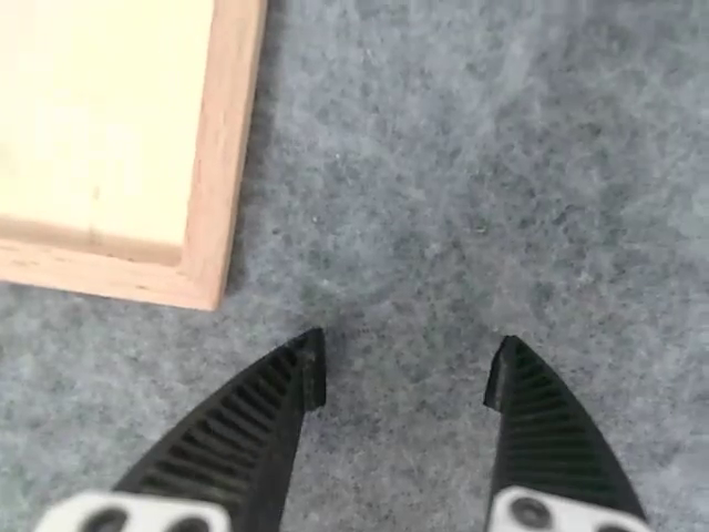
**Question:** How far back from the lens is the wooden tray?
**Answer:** The distance between the camera and the wooden tray comes out to 11.4 cm.

